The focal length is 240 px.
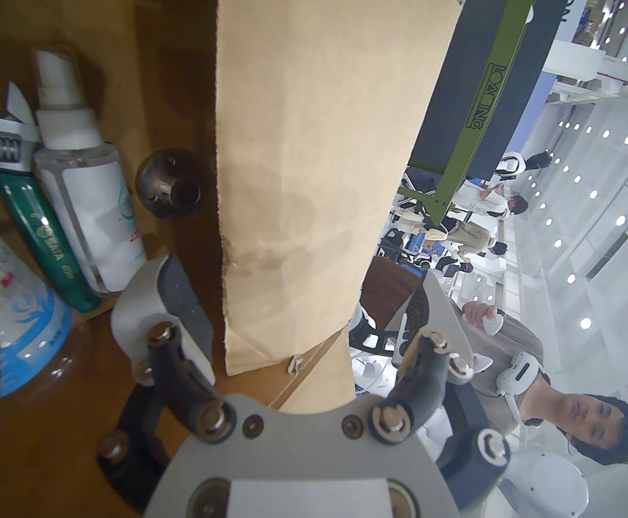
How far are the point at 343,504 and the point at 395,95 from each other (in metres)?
0.147

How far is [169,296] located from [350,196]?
0.099 meters

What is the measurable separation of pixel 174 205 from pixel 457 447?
0.666 ft

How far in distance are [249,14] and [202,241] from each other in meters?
0.187

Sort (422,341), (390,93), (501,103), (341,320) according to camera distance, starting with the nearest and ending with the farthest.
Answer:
(422,341), (390,93), (341,320), (501,103)

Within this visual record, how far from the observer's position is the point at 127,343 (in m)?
0.079

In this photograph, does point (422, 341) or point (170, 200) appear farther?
point (170, 200)

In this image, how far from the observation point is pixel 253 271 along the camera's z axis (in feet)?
0.382

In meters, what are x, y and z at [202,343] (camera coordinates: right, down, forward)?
(-0.043, 0.035, 0.097)

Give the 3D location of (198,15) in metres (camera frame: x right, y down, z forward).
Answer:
(-0.072, -0.165, 0.143)

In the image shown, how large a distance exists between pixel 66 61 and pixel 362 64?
13.8 centimetres

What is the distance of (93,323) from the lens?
6.48 inches

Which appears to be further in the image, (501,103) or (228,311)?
(501,103)

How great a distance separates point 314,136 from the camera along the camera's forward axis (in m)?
0.094

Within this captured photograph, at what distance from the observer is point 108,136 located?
133 millimetres

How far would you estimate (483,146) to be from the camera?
3.243 feet

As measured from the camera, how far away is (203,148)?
182 millimetres

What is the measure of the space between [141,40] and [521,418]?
4.371ft

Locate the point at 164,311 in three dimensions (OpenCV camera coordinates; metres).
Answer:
(-0.051, 0.019, 0.083)

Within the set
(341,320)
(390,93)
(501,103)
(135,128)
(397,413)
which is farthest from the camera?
(501,103)

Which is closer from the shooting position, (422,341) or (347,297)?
(422,341)

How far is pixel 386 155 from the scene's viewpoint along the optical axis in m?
0.127

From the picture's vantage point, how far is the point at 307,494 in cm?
4.4
